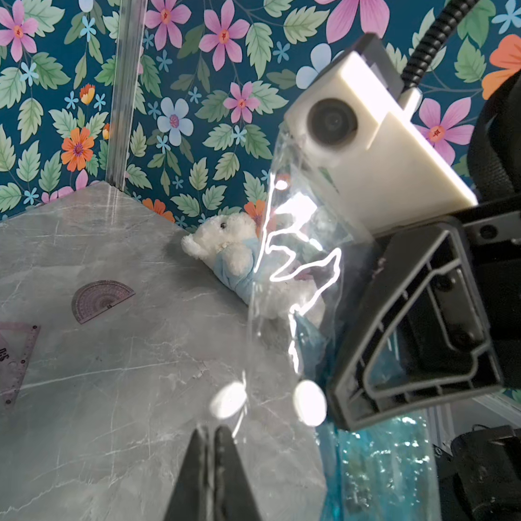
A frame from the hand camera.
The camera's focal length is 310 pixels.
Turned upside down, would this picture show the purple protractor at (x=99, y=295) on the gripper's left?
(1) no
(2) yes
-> (1) no
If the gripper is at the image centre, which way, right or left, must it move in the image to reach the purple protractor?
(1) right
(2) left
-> (2) left
